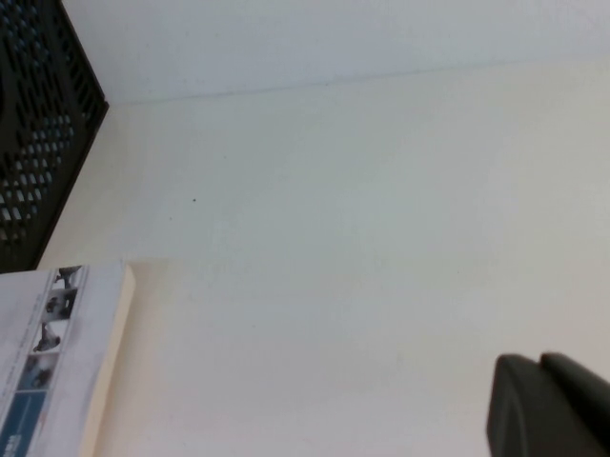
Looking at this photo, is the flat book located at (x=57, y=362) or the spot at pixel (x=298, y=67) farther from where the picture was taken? the spot at pixel (x=298, y=67)
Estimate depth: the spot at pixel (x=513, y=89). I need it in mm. 561 millimetres
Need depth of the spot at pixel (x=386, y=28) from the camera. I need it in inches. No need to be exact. 22 inches
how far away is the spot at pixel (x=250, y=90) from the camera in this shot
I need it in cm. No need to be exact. 62 centimetres
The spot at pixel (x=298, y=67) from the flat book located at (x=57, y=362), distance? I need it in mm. 377 millimetres
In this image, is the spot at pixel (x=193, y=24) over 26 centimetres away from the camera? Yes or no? yes
